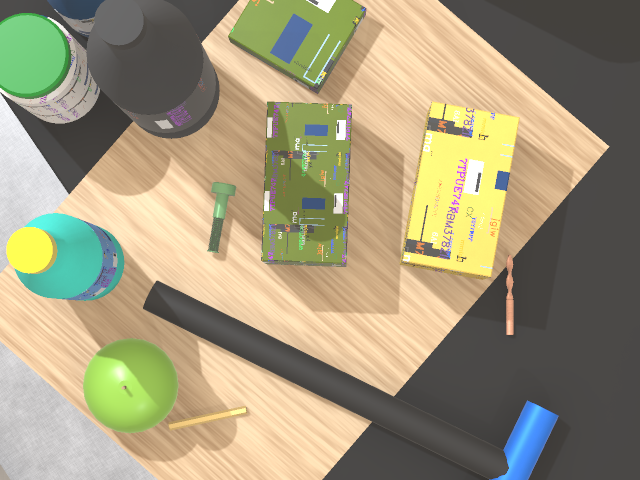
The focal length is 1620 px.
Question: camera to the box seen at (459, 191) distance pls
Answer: Around 119.4 centimetres

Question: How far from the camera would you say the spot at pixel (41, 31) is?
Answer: Around 114.2 centimetres

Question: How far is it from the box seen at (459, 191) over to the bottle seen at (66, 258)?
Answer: Around 29.6 centimetres

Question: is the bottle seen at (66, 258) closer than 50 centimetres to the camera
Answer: No

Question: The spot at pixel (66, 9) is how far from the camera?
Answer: Around 118.4 centimetres

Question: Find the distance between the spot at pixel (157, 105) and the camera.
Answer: Around 109.3 centimetres

